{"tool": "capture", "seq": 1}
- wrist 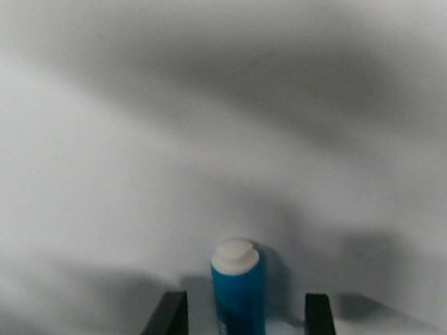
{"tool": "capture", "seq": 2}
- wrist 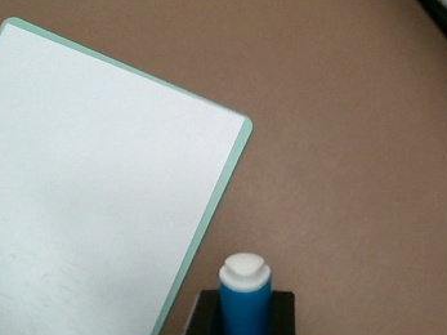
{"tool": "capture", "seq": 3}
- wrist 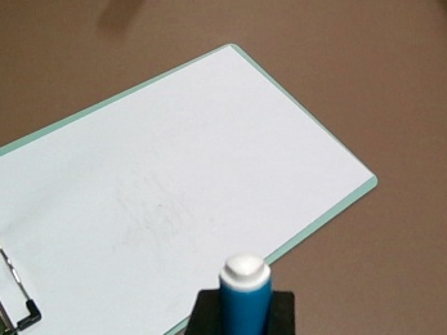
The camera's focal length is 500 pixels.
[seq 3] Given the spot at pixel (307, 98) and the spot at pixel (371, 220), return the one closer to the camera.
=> The spot at pixel (371, 220).
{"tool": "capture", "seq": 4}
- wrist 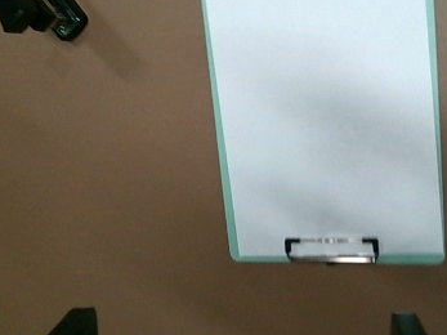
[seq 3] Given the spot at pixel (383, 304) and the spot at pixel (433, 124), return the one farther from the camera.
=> The spot at pixel (433, 124).
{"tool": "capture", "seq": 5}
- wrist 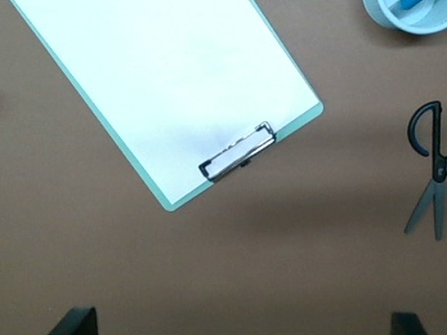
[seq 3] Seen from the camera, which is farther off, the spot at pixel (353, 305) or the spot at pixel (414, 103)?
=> The spot at pixel (414, 103).
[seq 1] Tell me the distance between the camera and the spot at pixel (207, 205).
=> 16.5 cm.
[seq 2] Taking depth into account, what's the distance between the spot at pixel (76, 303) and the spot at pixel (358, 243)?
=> 21.3 cm.
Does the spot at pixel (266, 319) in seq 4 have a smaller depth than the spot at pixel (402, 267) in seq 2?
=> No.
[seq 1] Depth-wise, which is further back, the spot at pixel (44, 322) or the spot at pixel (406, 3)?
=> The spot at pixel (44, 322).
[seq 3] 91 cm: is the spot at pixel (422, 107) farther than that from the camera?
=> No.
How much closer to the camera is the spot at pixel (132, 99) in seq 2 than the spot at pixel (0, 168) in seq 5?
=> 21.6 cm.
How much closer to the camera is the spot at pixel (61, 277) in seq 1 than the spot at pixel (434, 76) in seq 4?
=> 25.0 cm.
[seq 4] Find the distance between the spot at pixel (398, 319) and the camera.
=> 14.3 cm.
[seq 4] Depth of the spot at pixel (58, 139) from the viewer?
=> 60.0 cm.
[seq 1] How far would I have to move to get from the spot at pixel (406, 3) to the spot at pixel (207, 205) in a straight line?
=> 8.7 cm.
